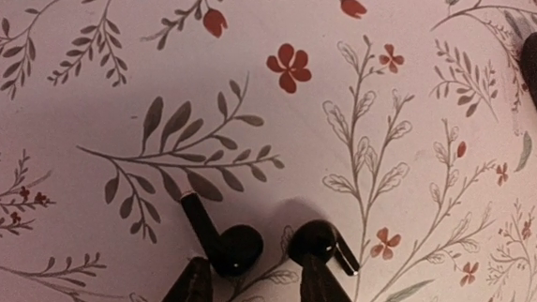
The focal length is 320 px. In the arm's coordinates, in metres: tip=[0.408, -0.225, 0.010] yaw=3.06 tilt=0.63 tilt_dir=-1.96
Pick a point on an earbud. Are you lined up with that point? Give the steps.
Earbud: pixel (318, 238)
Where the gripper would land if lowered straight down: (253, 264)
Error right in the image ≈ 0.022 m
Error up in the image ≈ 0.008 m
Image right, in the arm's axes = (cos(yaw), sin(yaw)) = (cos(3.06), sin(3.06)) = (-0.997, 0.082)
Image up, in the arm's axes = (-sin(yaw), cos(yaw)) = (-0.082, -0.997)
Move = error right · image right + error up · image up = 0.022 · (-0.997, 0.082) + 0.008 · (-0.082, -0.997) = (-0.023, -0.006) m
Goal = tip + move = (0.408, -0.225) + (-0.023, -0.006) = (0.385, -0.231) m
Length of the move = √((-0.023)² + (-0.006)²) = 0.024 m
Lined up (within 0.02 m)? 0.024 ≥ 0.02, so no
